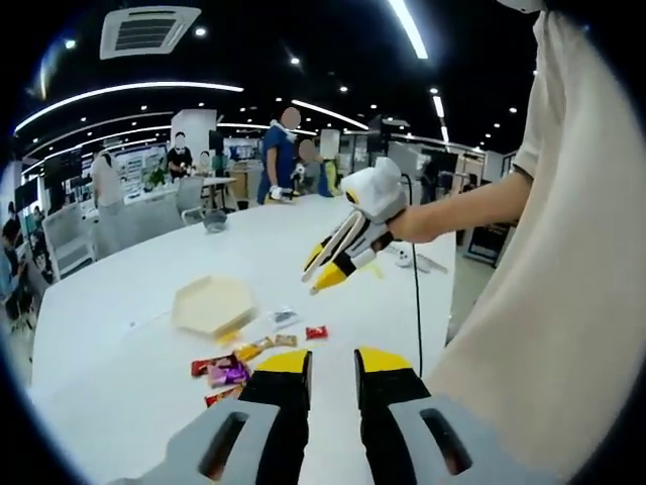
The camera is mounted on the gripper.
the surface at x=239, y=408/the surface at x=213, y=141 closer to camera ... surface at x=239, y=408
distance from camera to the surface at x=194, y=379 (centimetres) ... 27.0
sensor-to-surface at x=243, y=267 distance (centimetres) ... 63.8
camera-to-shallow cream hexagonal plastic tray at x=211, y=303 distance (centimetres) ... 45.6
the surface at x=377, y=387 z distance from camera (centimetres) ... 7.0
the surface at x=248, y=349/the surface at x=223, y=374 farther from lens ... surface at x=248, y=349
real distance the surface at x=223, y=374 to the shallow cream hexagonal plastic tray at x=211, y=303 (centimetres) ... 22.1
